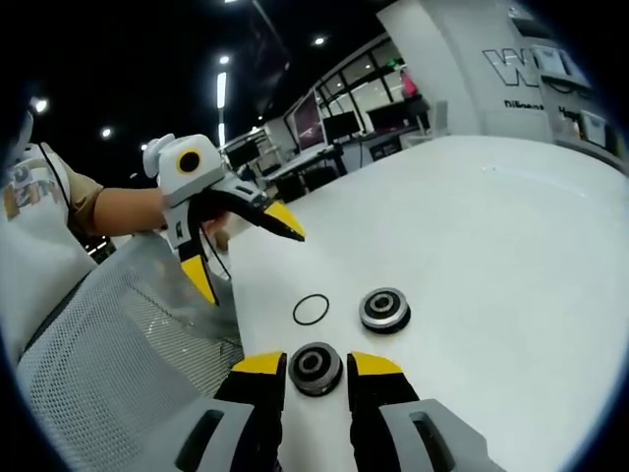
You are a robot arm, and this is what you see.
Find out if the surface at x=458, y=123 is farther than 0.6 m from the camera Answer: Yes
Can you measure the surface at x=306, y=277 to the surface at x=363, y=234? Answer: Approx. 0.110 m
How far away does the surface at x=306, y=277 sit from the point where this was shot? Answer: Approx. 0.274 m
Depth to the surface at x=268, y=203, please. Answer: Approx. 0.202 m
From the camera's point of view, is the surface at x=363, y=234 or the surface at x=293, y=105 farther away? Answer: The surface at x=293, y=105
